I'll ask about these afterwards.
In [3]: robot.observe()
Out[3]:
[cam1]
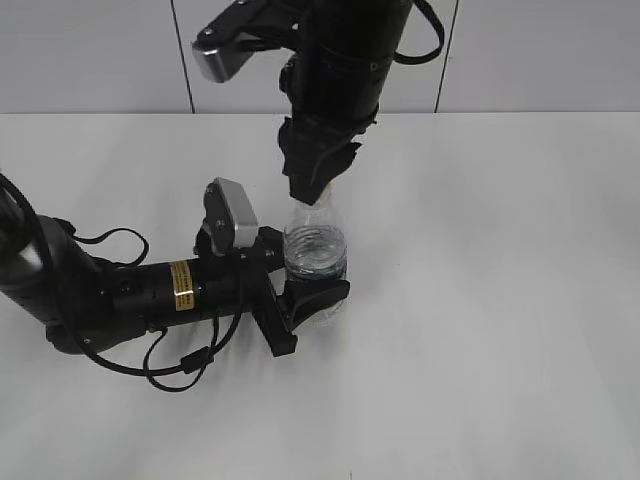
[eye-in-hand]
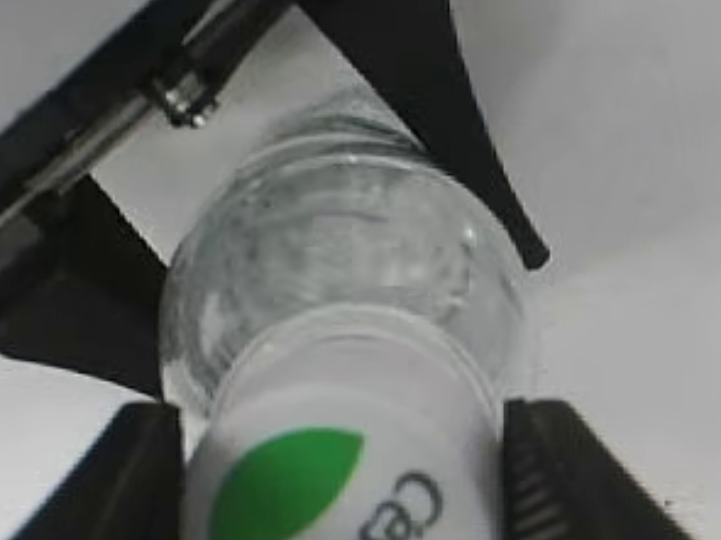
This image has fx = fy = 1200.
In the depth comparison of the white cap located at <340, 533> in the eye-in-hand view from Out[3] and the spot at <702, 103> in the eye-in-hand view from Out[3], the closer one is the white cap located at <340, 533> in the eye-in-hand view from Out[3].
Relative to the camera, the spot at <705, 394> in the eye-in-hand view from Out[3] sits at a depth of 304mm.
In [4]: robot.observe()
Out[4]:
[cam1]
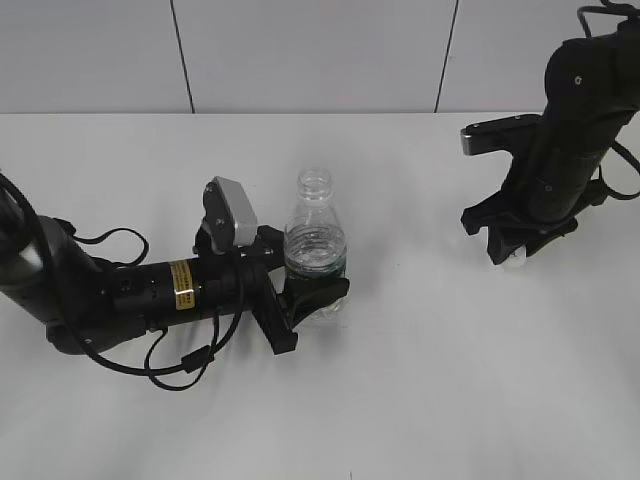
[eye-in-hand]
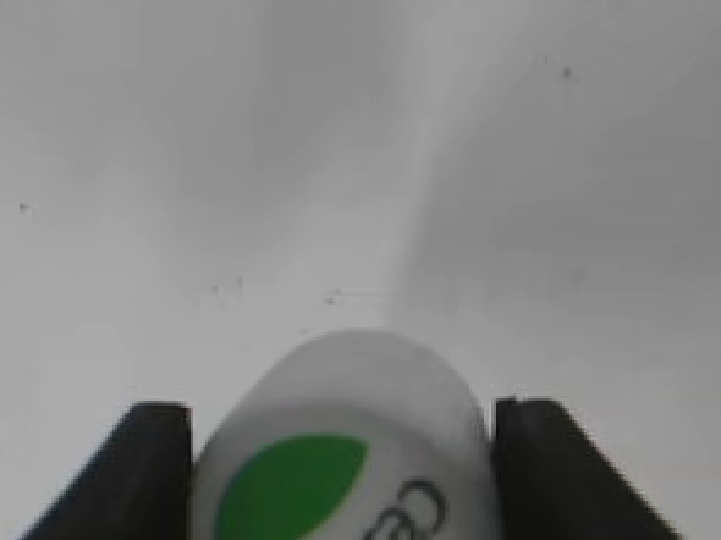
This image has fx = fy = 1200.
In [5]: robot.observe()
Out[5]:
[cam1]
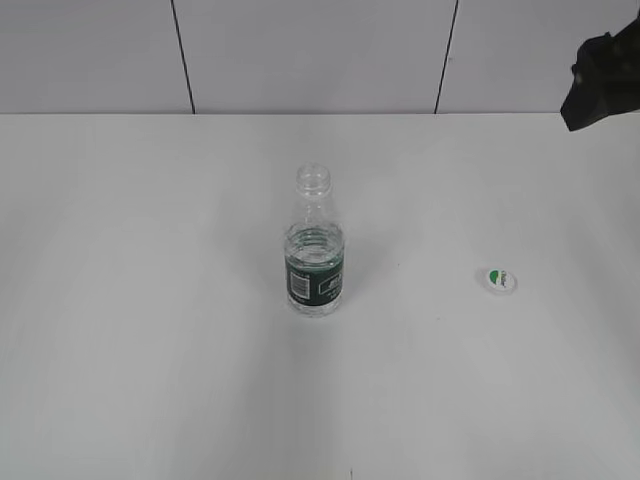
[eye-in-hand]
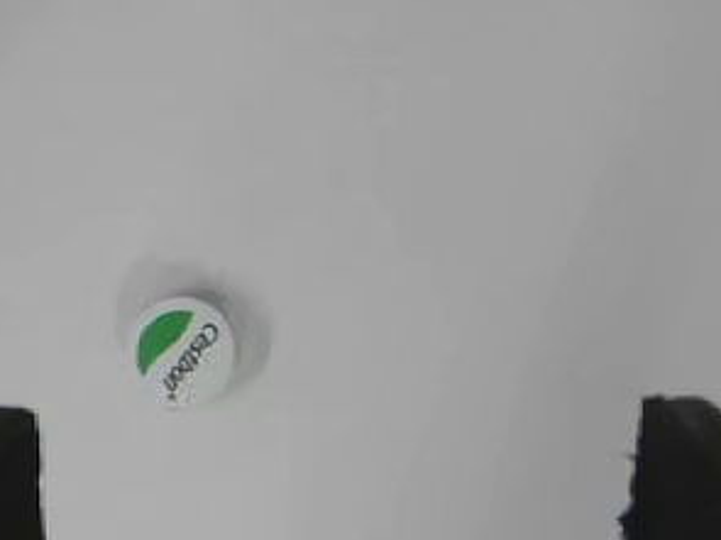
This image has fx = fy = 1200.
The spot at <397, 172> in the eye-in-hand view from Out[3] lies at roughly 180mm from the camera.
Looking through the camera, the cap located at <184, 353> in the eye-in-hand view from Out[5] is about 330mm away.
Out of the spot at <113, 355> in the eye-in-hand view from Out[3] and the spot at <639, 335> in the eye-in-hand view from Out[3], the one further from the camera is the spot at <639, 335> in the eye-in-hand view from Out[3].
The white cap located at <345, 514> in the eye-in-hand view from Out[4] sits 112mm from the camera.
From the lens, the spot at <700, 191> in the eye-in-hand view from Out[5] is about 357mm away.
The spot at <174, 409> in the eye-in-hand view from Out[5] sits 330mm from the camera.
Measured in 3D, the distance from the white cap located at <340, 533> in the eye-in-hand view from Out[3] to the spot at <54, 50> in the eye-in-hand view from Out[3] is 60mm.
